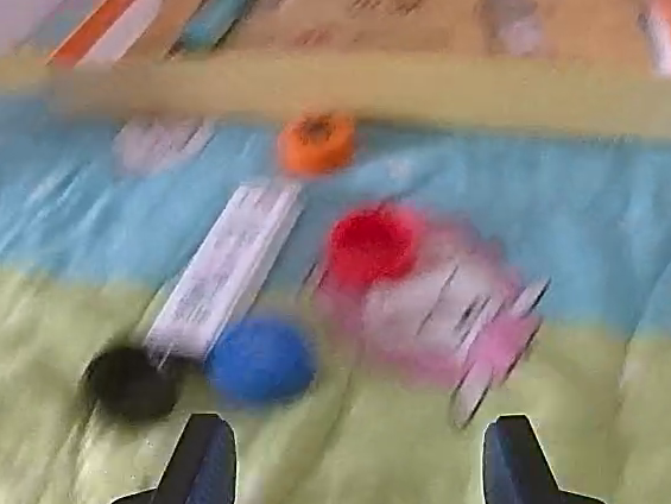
Looking at this photo, what's the depth of the orange-rimmed box at 111,64? 0.315 m
Looking at this photo, what's the depth of the red round plastic bottle cap at 374,241? 0.260 m
For a two-finger grasp, how wide is the red round plastic bottle cap at 374,241? 0.032 m
If you stretched a string from the orange-rimmed box at 111,64 straight to the red round plastic bottle cap at 374,241, how long would it be? 0.155 m
